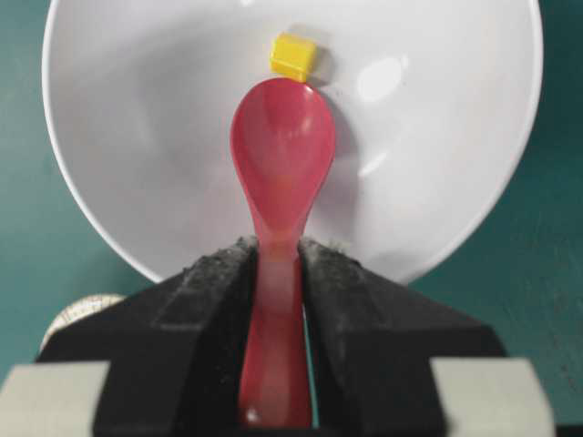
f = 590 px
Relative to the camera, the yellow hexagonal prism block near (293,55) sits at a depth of 8.6 inches.
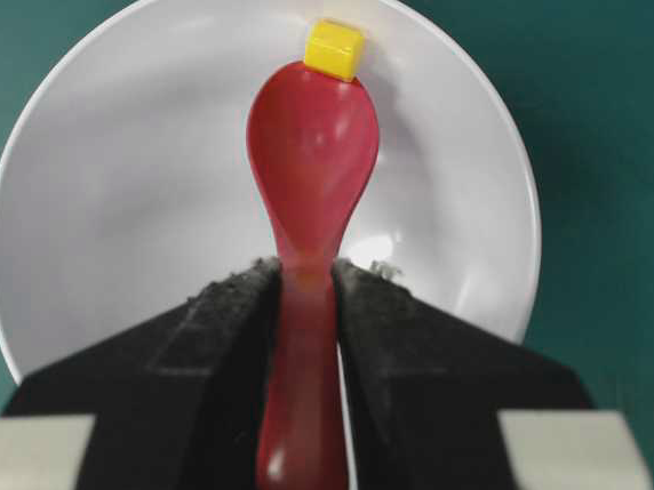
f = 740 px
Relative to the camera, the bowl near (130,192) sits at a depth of 9.5 inches.
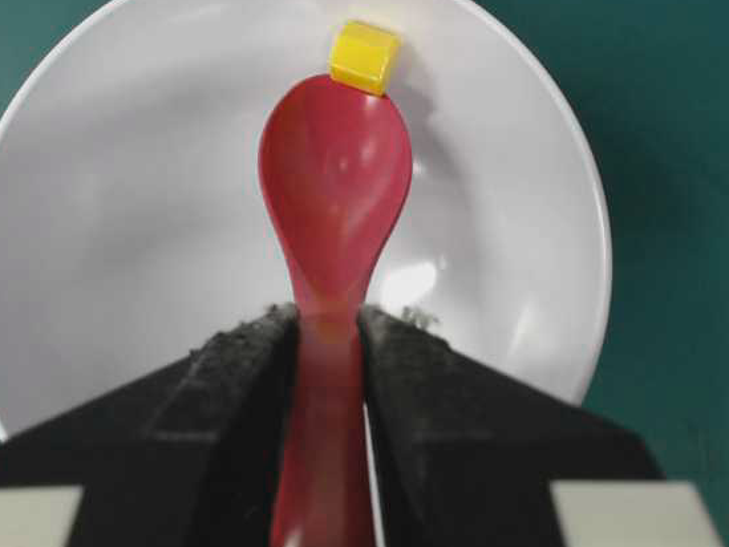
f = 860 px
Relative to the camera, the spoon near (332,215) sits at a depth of 7.3 inches.
